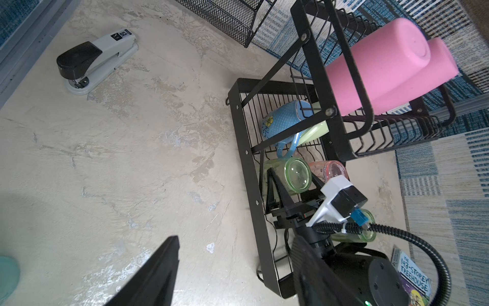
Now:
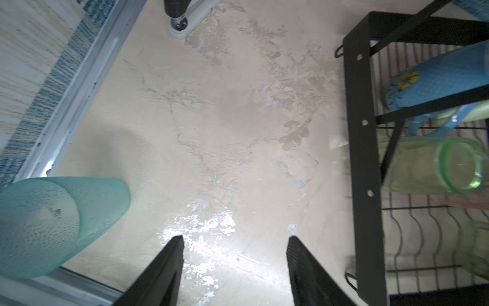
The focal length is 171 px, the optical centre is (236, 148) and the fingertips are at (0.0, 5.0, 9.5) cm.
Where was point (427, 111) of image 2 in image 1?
[276, 141]
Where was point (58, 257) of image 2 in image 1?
out of view
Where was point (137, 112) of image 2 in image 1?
[29, 172]
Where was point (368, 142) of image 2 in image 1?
[250, 166]
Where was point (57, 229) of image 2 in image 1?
out of view
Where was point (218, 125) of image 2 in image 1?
[130, 171]
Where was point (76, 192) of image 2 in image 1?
out of view
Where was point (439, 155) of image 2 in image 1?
[285, 170]
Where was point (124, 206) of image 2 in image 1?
[11, 284]
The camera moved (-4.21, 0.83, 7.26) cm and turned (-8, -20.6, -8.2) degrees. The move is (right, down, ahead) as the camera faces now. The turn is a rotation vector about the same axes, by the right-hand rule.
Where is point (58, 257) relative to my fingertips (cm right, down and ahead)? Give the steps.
Same point in image 1: out of view, so can't triangulate
Depth ≈ 13.9 cm
Right of the camera ≈ -14.5 cm
Down from the camera ≈ 8.4 cm
Offset = (right, down, depth) − fingertips = (-14.5, 8.4, 13.9) − (0.0, 5.0, 9.5) = (-14.5, 3.4, 4.4) cm
Would closing now pinch that exact spot? no
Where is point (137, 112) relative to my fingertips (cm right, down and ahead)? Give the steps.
Same point in image 1: (29, 172)
Lens distortion: small, but non-square pixels can throw off triangulation
Depth ≈ 27.6 cm
Right of the camera ≈ -15.9 cm
Down from the camera ≈ -5.4 cm
Offset = (right, down, depth) − fingertips = (-15.9, -5.4, 27.6) − (0.0, 5.0, 9.5) = (-15.9, -10.4, 18.1) cm
Would closing now pinch that exact spot? no
